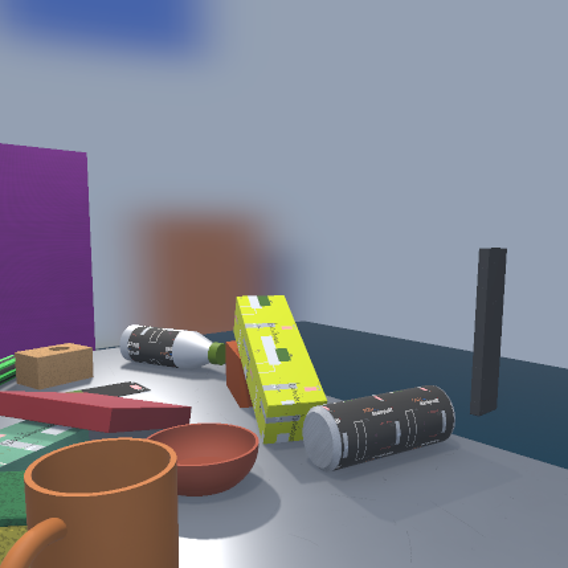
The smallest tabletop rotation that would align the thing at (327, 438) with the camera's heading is 60°.
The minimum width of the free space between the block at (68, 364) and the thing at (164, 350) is 6 cm.
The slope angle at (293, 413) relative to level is 63°.
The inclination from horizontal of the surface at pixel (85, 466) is 90°.
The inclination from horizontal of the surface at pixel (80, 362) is 90°.
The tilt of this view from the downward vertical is 85°.
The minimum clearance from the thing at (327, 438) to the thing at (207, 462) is 4 cm.
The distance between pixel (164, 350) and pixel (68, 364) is 12 cm.
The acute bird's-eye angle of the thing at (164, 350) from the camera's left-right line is 29°.
